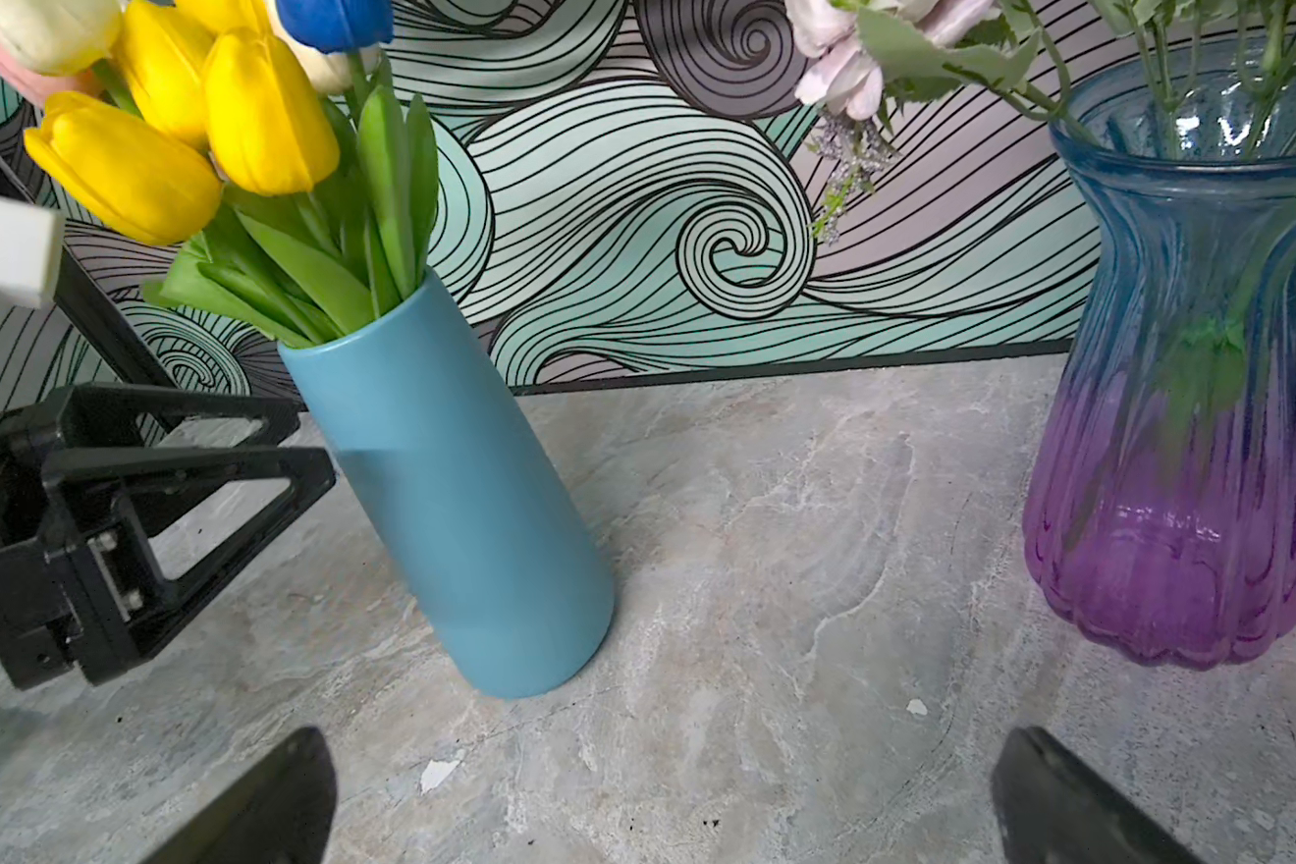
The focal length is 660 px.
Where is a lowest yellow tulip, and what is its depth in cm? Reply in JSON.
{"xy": [143, 182], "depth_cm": 19.5}
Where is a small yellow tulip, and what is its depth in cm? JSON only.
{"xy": [268, 129], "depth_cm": 20.2}
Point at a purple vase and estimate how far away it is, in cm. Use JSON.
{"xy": [1171, 509], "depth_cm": 26.0}
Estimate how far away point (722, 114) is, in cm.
48.5
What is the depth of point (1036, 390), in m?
0.46
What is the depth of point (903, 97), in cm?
20.1
